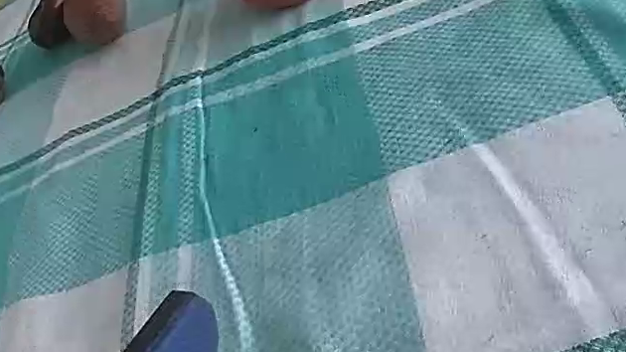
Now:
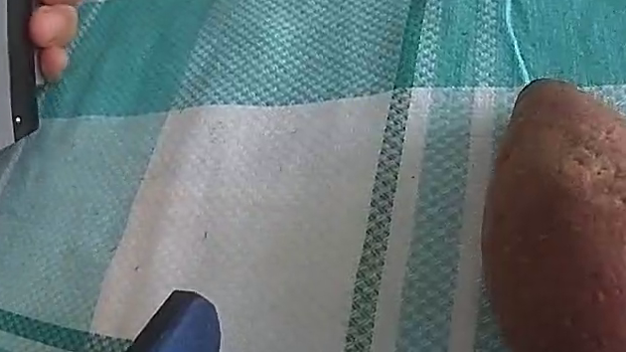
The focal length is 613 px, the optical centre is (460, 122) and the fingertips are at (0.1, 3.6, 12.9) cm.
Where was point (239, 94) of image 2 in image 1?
[41, 287]
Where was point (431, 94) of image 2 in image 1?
[151, 261]
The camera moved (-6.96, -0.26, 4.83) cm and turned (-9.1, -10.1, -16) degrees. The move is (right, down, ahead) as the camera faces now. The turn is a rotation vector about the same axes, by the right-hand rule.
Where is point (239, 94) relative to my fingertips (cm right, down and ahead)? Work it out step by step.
Match in image 1: (41, 287)
Lens distortion: too large to triangulate
Depth by eye ≈ 18.0 cm
Right of the camera ≈ -6.8 cm
Down from the camera ≈ -0.9 cm
Offset = (right, down, depth) − fingertips = (-6.8, -0.9, 18.0) − (0.1, 3.6, 12.9) = (-6.9, -4.5, 5.1) cm
Is that point where the fingertips would close? no
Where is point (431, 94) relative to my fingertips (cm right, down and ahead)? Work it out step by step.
Match in image 1: (151, 261)
Lens distortion: too large to triangulate
Depth by eye ≈ 16.3 cm
Right of the camera = (x − centre x) × depth ÷ focal length = (431 − 460) × 16.3 ÷ 613 = -0.8 cm
Down from the camera = (y − centre y) × depth ÷ focal length = (94 − 122) × 16.3 ÷ 613 = -0.7 cm
Offset = (right, down, depth) − fingertips = (-0.8, -0.7, 16.3) − (0.1, 3.6, 12.9) = (-0.9, -4.3, 3.4) cm
Is that point where the fingertips would close? no
